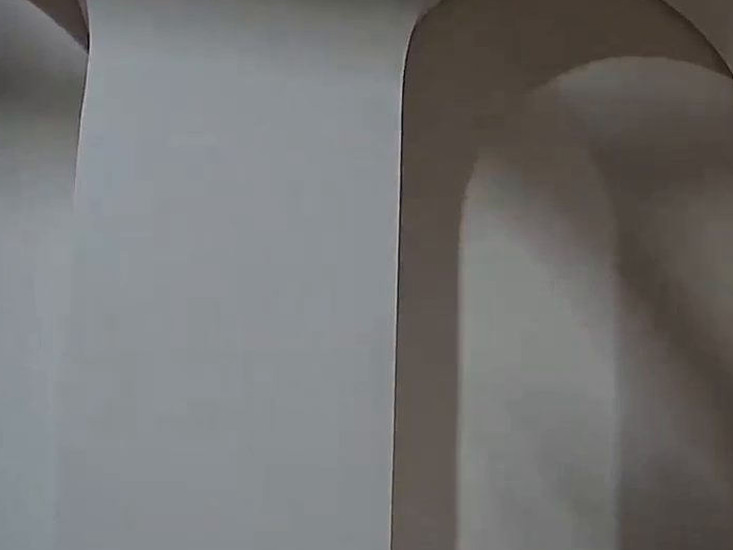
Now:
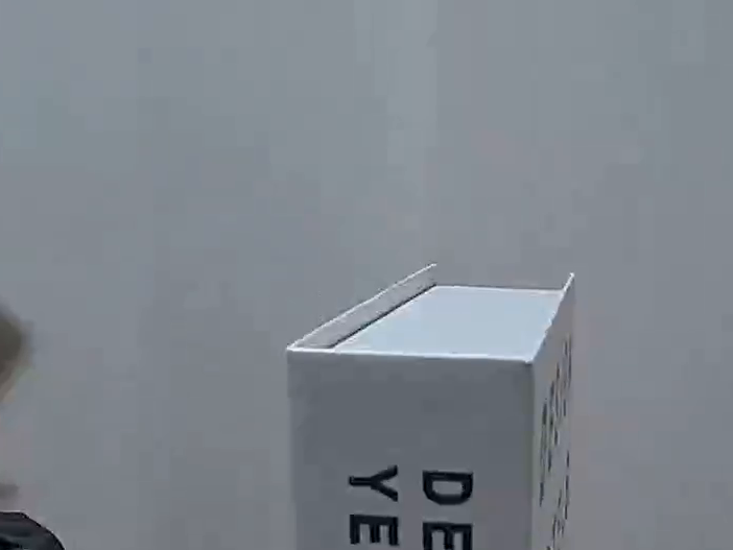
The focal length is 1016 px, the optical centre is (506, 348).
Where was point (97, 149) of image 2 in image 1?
out of view
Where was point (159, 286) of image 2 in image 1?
out of view
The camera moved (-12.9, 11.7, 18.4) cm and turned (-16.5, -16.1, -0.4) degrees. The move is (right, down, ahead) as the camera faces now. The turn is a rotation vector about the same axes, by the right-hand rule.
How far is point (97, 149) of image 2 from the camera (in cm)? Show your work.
In image 1: out of view, so can't triangulate
Depth: about 152.5 cm
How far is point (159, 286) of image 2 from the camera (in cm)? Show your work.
In image 1: out of view, so can't triangulate
Depth: about 156.1 cm
